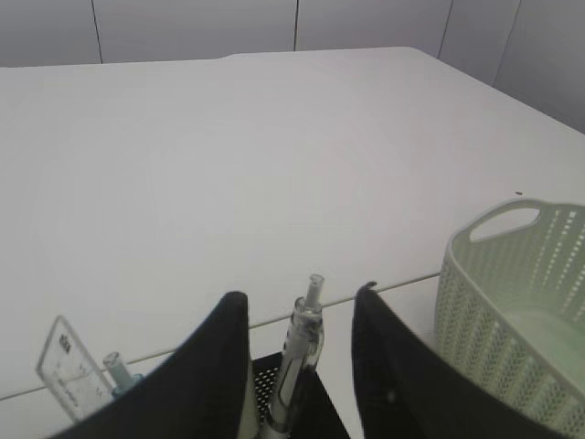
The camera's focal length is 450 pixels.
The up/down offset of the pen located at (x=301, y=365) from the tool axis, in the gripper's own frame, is 40mm down.
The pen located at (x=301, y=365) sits 163mm from the camera.
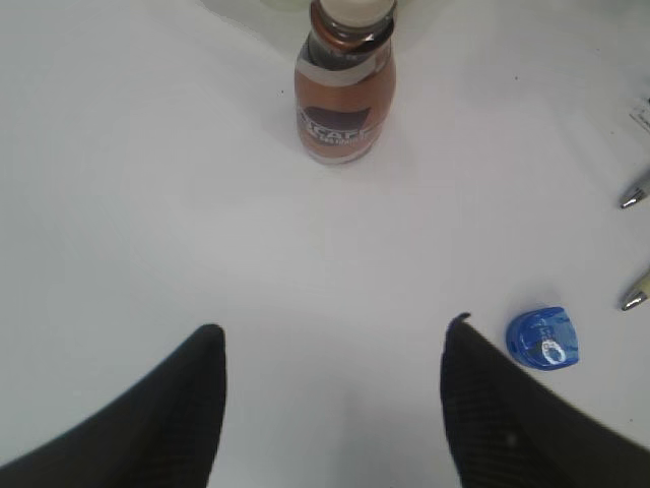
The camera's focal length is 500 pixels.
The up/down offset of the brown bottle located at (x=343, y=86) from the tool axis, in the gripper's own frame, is 49mm up.
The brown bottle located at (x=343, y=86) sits 245mm from the camera.
